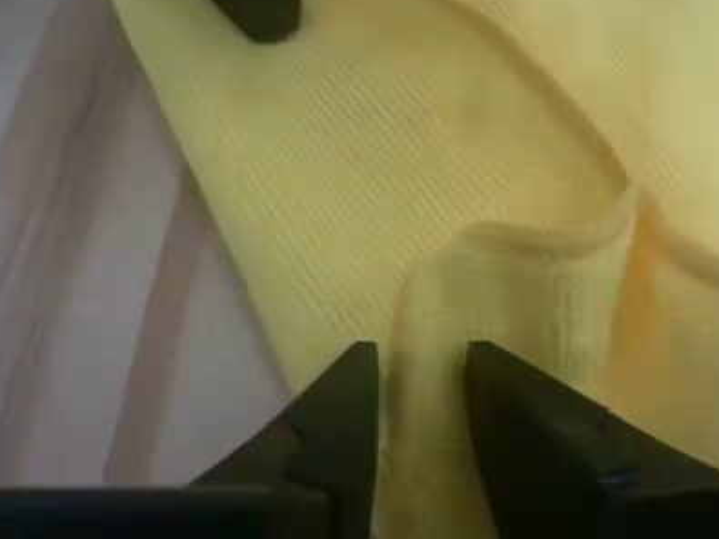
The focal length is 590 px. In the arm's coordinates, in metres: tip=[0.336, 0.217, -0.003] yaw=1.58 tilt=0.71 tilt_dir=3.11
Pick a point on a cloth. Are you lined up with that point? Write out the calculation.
Cloth: at (415, 383)
Spot straight below the gripper: (416, 367)
Gap right in the picture ≈ 0.000 m
Gap up in the picture ≈ -0.003 m
Picture right, in the arm's axes = (cos(yaw), sin(yaw)) = (cos(1.58), sin(1.58)) = (-0.009, 1.000)
Picture up, in the arm's axes = (-sin(yaw), cos(yaw)) = (-1.000, -0.009)
Move = gap right × picture right + gap up × picture up = 0.000 × (-0.009, 1.000) + (-0.003) × (-1.000, -0.009) = (0.003, 0.000) m
Goal = tip + move = (0.336, 0.217) + (0.003, 0.000) = (0.339, 0.217) m
Length of the move = √(0.003² + 0.000²) = 0.003 m
Lined up (within 0.02 m)? 0.003 < 0.02, so yes
